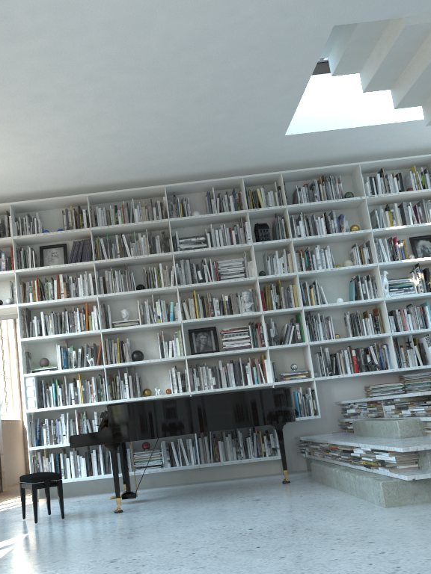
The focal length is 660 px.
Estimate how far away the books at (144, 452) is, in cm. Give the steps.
Opposite edges: (134, 454), (158, 450)
Physical size: about 24.7 cm
Size in the image = sqrt((158 - 134)^2 + (454 - 450)^2) = 24 px
Depth = focal length * physical size / size in the image = 660 * 24.7 / 24 = 679.2 cm
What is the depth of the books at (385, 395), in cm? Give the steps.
Opposite edges: (366, 395), (403, 394)
Physical size: about 38.3 cm
Size in the image = sqrt((403 - 366)^2 + (395 - 394)^2) = 37 px
Depth = focal length * physical size / size in the image = 660 * 38.3 / 37 = 683.2 cm
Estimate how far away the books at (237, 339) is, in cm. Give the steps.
Opposite edges: (221, 339), (250, 338)
Physical size: about 30.5 cm
Size in the image = sqrt((250 - 221)^2 + (339 - 338)^2) = 29 px
Depth = focal length * physical size / size in the image = 660 * 30.5 / 29 = 694.1 cm
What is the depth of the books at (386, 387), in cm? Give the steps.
Opposite edges: (364, 387), (403, 386)
Physical size: about 40.4 cm
Size in the image = sqrt((403 - 364)^2 + (387 - 386)^2) = 39 px
Depth = focal length * physical size / size in the image = 660 * 40.4 / 39 = 683.7 cm
